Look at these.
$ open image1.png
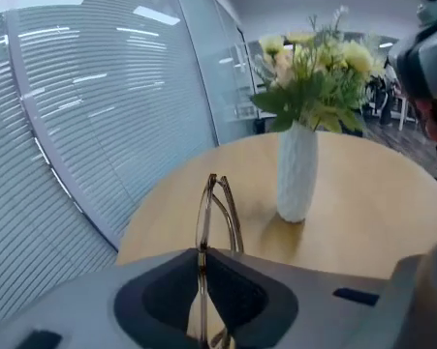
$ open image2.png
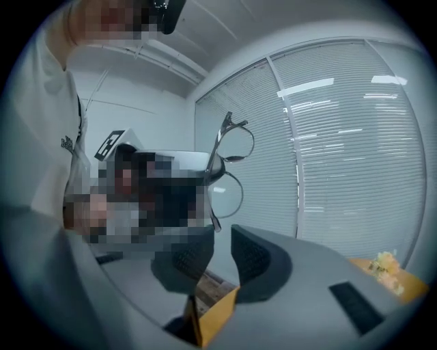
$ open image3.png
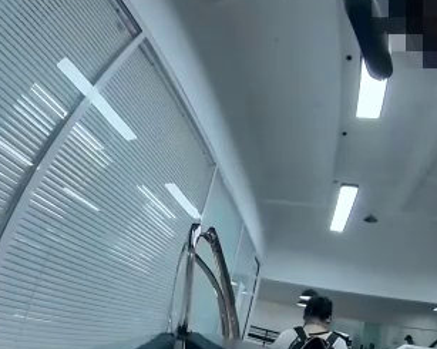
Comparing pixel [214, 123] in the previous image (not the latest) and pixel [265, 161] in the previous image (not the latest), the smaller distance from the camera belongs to pixel [265, 161] in the previous image (not the latest).
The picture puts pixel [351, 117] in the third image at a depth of 263 centimetres.
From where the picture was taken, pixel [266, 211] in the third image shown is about 387 centimetres away.
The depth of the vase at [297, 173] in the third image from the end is 22 centimetres.
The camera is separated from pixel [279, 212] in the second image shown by 66 centimetres.
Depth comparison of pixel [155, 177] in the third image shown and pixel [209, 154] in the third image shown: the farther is pixel [209, 154] in the third image shown.
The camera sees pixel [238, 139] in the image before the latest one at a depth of 87 centimetres.
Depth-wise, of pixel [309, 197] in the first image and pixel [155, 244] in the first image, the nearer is pixel [309, 197] in the first image.
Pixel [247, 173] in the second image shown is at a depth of 82 centimetres.
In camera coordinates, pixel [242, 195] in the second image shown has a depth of 84 centimetres.
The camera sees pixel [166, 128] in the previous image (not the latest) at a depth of 124 centimetres.
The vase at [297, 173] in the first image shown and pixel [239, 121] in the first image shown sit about 191 centimetres from each other.
